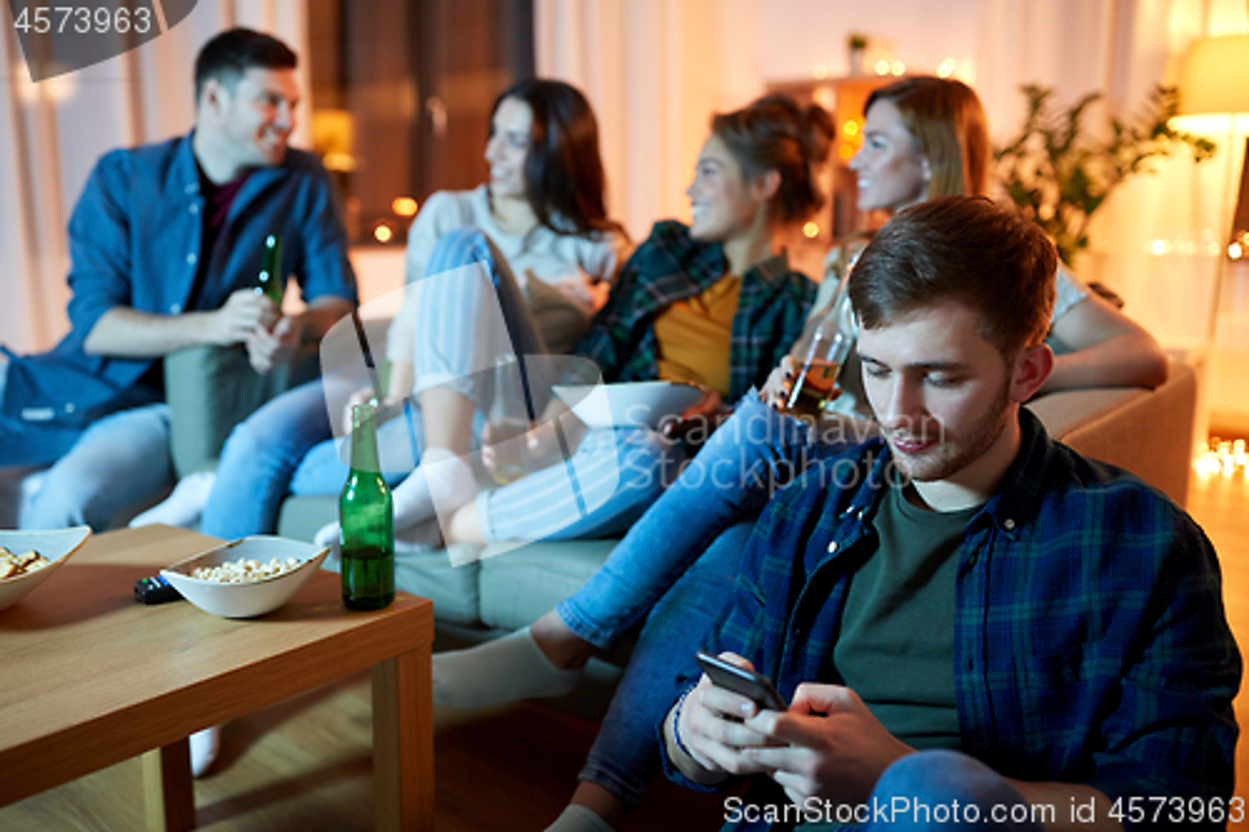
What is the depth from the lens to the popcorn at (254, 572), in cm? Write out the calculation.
Opposite edges: (190, 572), (296, 569)
True size across the line of sight ≈ 12.1 cm
Size in pixels = √((296 − 190)² + (572 − 569)²) = 106 px
Focal length ≈ 1020 px
Depth = focal length × true size / size in pixels = 1020 × 12.1 / 106 = 116.4 cm
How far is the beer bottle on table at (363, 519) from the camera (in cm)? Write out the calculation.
Opposite edges: (363, 403), (369, 610)
True size across the line of sight ≈ 24.0 cm
Size in pixels = √((369 − 363)² + (610 − 403)²) = 207 px
Depth = focal length × true size / size in pixels = 1020 × 24.0 / 207 = 118.3 cm
